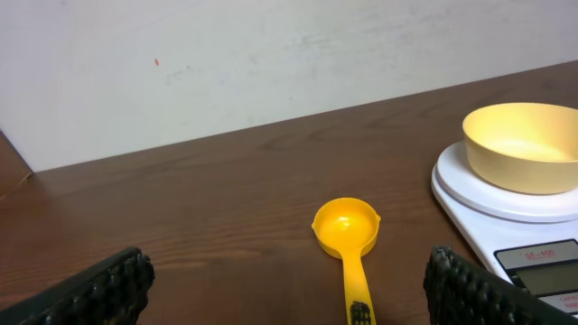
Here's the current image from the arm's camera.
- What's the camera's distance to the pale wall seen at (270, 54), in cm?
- 54.8 cm
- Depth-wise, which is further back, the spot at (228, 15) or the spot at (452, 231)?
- The spot at (228, 15)
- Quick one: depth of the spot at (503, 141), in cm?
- 33.1 cm
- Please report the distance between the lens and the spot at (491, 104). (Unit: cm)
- 50.8 cm
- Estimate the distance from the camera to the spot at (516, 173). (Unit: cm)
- 25.8 cm
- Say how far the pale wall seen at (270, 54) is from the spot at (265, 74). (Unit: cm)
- 3.8 cm
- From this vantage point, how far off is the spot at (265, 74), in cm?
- 56.6 cm
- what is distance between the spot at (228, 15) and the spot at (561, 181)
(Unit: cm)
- 50.9 cm
